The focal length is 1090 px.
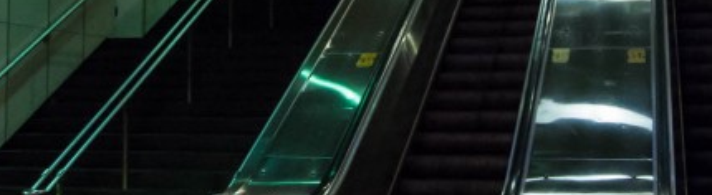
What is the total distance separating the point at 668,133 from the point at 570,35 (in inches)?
50.0

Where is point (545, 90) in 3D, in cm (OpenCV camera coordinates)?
(99, -4, 572)

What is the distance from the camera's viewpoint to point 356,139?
18.0 ft

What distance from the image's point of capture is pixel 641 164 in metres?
4.91

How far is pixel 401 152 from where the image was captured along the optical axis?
616 cm

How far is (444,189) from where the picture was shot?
580cm

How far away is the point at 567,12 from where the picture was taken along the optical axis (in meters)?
6.66

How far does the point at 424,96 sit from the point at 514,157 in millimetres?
1535

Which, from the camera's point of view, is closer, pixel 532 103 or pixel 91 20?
pixel 532 103

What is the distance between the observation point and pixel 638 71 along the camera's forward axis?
5.78 m

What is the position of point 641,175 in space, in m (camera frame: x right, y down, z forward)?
(1.26, 0.35, 4.84)

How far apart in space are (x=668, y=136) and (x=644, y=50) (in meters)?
0.94

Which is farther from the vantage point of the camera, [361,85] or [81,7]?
[81,7]

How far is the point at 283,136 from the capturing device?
5.61 metres

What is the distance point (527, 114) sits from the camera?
5646 millimetres

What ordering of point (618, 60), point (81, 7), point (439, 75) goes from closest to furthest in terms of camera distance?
1. point (618, 60)
2. point (439, 75)
3. point (81, 7)

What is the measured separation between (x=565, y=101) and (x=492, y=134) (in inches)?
26.0

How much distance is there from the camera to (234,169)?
681 cm

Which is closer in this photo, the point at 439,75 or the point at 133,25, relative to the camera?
the point at 439,75

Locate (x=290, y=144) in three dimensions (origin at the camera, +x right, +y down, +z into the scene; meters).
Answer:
(-0.33, 0.24, 5.51)

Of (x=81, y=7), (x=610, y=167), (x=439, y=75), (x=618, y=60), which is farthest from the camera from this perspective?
(x=81, y=7)

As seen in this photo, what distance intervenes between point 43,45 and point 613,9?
14.3 ft

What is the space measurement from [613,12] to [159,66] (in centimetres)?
384
